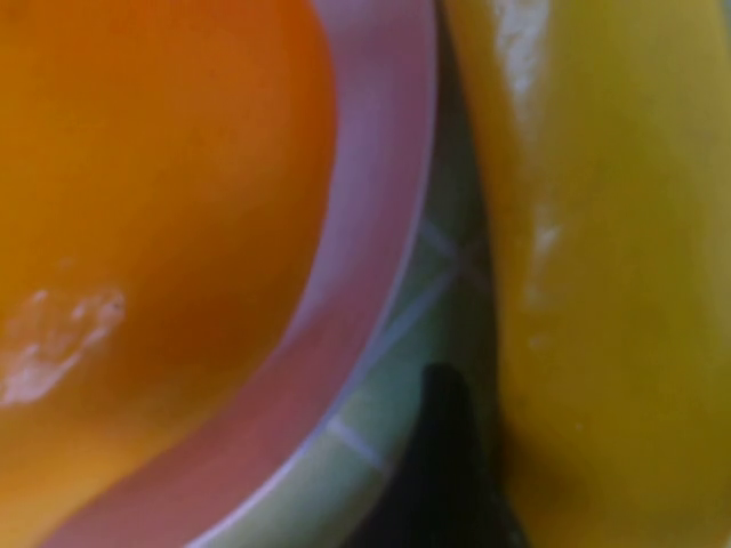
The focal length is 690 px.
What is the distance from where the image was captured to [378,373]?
0.137 meters

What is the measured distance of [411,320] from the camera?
0.134m

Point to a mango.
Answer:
[149, 228]

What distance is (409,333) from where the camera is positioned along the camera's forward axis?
0.135m

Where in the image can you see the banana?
[617, 285]

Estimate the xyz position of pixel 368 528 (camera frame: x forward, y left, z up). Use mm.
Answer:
(72, -1, -25)

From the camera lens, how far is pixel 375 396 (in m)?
0.138

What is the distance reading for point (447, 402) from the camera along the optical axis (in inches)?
3.99

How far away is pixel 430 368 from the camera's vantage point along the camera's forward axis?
0.375 feet

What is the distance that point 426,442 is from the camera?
90mm

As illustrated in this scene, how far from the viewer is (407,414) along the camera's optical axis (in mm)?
138
